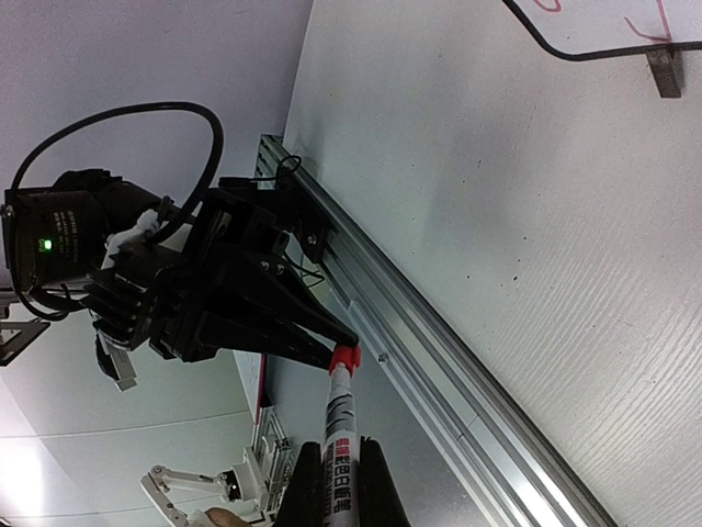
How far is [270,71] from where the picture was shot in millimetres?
588

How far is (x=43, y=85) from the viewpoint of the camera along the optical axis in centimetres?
42.4

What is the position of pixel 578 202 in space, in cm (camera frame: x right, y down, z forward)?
(15.3, -4.2, 21.1)

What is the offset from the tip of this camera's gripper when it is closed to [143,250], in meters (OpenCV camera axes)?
(-0.081, -0.058, 0.041)

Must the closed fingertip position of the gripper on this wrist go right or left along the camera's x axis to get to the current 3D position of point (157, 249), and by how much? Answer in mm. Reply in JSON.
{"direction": "left", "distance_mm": 83}

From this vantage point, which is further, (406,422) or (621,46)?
(406,422)

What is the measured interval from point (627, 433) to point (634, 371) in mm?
43

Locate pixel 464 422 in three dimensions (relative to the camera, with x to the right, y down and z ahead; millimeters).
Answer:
(107, 136, 303)

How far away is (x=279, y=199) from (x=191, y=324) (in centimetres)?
37.4

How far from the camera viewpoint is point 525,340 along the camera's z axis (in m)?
0.26

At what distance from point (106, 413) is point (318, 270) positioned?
1.53 m

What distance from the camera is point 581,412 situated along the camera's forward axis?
213 millimetres

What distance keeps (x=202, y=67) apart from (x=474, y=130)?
47.5cm

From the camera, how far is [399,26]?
346mm

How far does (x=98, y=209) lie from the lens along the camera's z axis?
0.662 feet

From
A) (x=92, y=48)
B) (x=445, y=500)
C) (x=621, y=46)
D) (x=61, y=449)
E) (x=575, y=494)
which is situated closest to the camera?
(x=621, y=46)

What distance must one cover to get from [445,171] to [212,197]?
0.21m

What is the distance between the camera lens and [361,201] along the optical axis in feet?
1.46

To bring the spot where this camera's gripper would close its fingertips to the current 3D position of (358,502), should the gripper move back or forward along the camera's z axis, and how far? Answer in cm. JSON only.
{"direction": "back", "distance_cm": 2.6}

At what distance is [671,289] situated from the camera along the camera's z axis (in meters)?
0.16

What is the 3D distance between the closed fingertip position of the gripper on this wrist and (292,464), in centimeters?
79.0

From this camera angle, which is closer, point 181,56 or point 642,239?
point 642,239

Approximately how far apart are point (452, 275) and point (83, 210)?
0.29 metres

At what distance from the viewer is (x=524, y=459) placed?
0.802 ft

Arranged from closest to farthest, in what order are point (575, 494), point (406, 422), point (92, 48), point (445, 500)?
point (575, 494) → point (445, 500) → point (406, 422) → point (92, 48)

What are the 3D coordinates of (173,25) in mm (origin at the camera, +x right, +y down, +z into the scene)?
(-267, -381, 472)
